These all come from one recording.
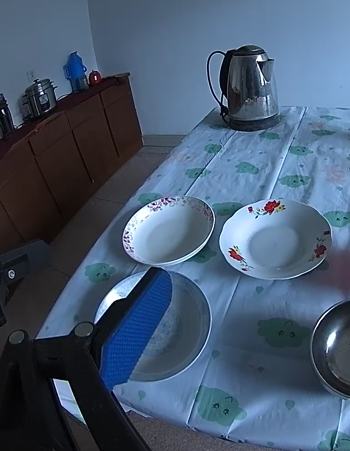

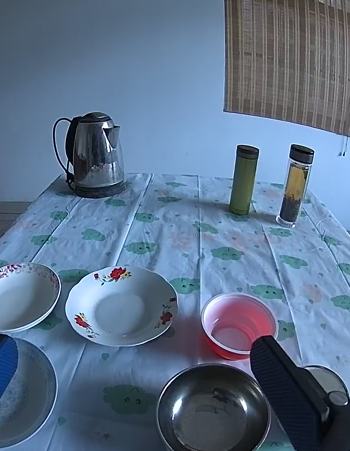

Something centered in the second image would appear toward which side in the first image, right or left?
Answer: right
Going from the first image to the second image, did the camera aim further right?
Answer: yes
